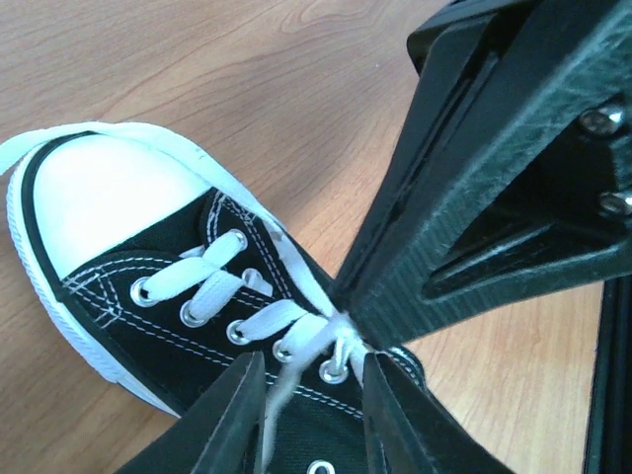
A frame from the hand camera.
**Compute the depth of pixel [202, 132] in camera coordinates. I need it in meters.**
0.212 m

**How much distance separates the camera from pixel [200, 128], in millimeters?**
213 mm

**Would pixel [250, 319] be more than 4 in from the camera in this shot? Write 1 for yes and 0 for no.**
1

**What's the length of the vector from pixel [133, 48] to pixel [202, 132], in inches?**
2.6 in

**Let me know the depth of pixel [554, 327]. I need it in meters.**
0.258 m

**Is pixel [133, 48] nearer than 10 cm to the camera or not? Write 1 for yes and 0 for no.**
0

